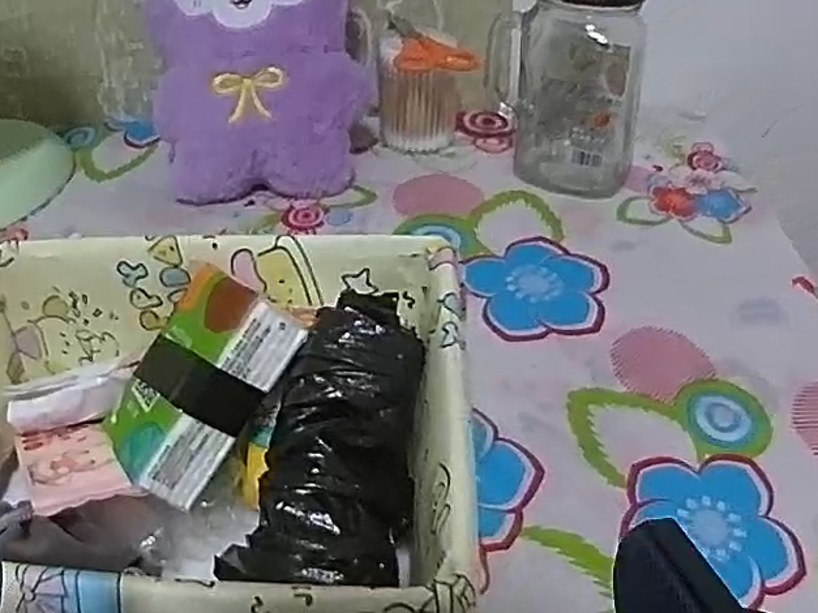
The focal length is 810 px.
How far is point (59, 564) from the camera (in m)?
0.233
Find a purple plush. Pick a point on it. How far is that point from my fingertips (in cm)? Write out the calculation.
Where the fingertips would meet: pixel (311, 525), depth: about 12.9 cm
Purple plush: pixel (257, 102), depth: about 48.1 cm
Ahead = object depth - fingertip depth = 48.1 - 12.9 = 35.2 cm
Right of the fingertips: about -3.0 cm
Down from the fingertips: about -16.0 cm
Distance = sqrt(ahead^2 + right^2 + down^2) = sqrt(35.2^2 + (-3.0)^2 + (-16.0)^2) = 38.8 cm
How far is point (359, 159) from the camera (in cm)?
54.7
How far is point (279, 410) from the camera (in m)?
0.251
